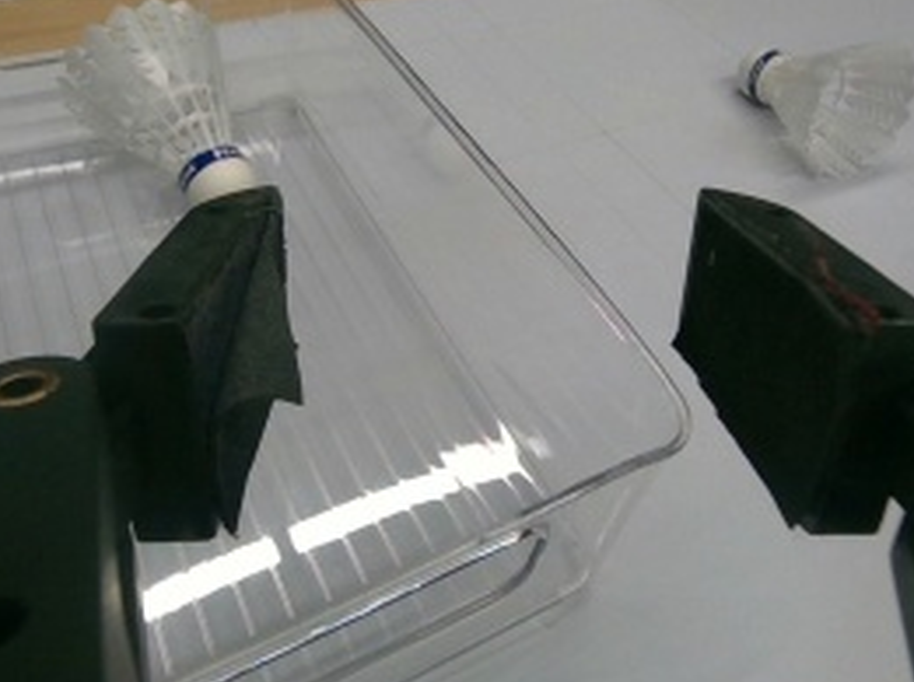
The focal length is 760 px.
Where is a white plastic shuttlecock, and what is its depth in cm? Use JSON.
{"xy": [838, 92], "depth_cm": 33.8}
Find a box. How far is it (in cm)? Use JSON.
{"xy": [467, 445], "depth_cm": 23.7}
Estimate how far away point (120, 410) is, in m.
0.08
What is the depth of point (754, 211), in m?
0.10
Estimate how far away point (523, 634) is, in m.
0.20
